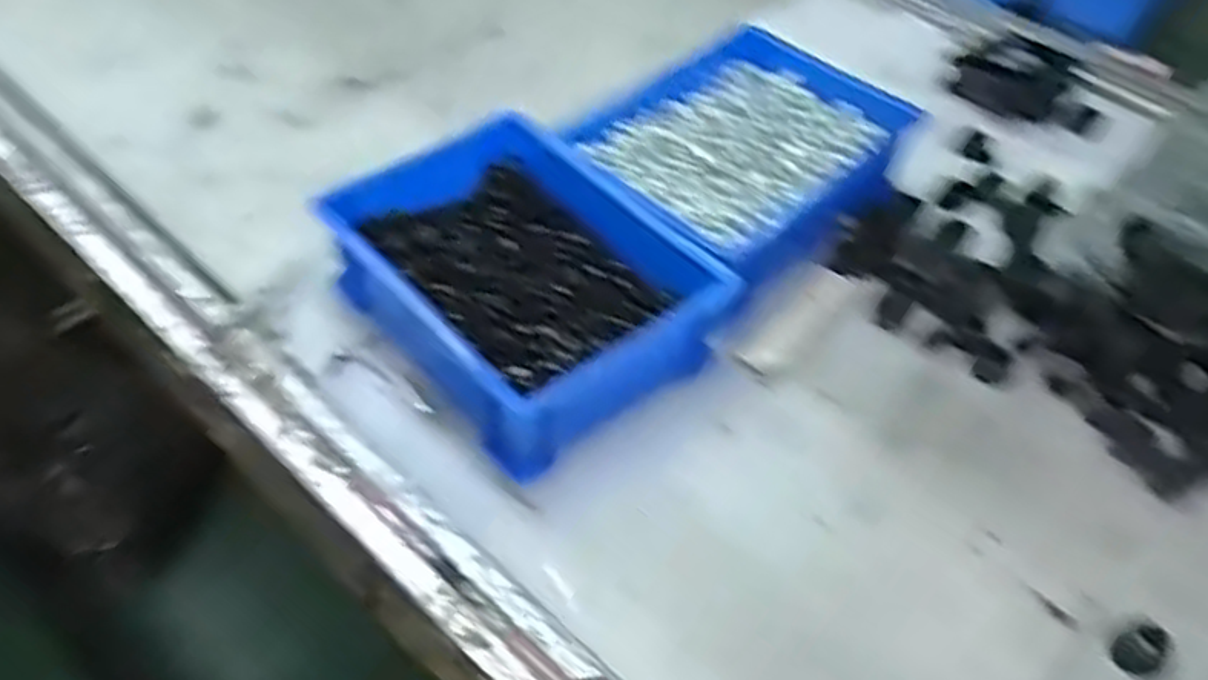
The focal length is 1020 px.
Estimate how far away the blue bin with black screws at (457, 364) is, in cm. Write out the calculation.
Edges: (413, 156), (638, 402)
True size ≈ 18.6 cm
Size in pixels = √((638 - 413)² + (402 - 156)²) = 333 px
Depth = focal length · true size / size in pixels = 1020 · 18.6 / 333 = 57.0 cm
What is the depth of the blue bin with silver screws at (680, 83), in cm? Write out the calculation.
Edges: (559, 137), (922, 112)
True size ≈ 22.8 cm
Size in pixels = √((922 - 559)² + (137 - 112)²) = 364 px
Depth = focal length · true size / size in pixels = 1020 · 22.8 / 364 = 63.9 cm
